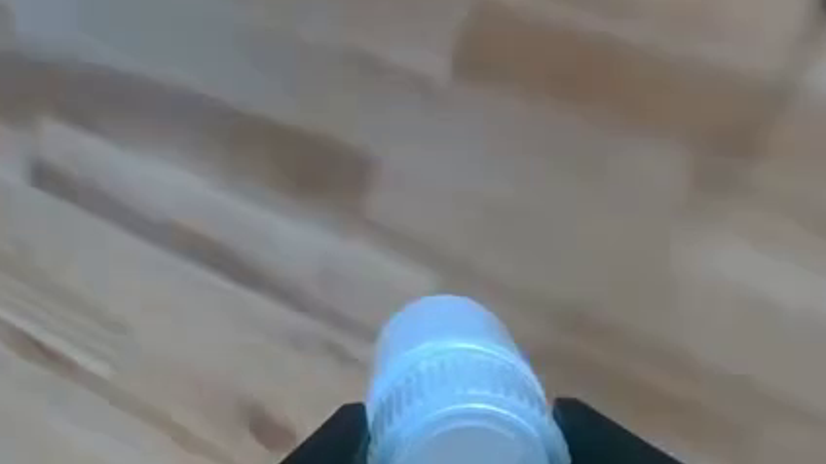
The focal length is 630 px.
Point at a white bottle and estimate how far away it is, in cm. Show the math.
Position in the image: (462, 455)
Opposite edges: (369, 434), (562, 434)
Size in pixels = 562 − 369 = 193 px
Real size ≈ 2.8 cm
Depth = focal length × real size / size in pixels = 630 × 2.8 / 193 = 9.1 cm
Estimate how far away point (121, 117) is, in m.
0.361
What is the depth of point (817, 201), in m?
0.242
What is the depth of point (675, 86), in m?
0.258
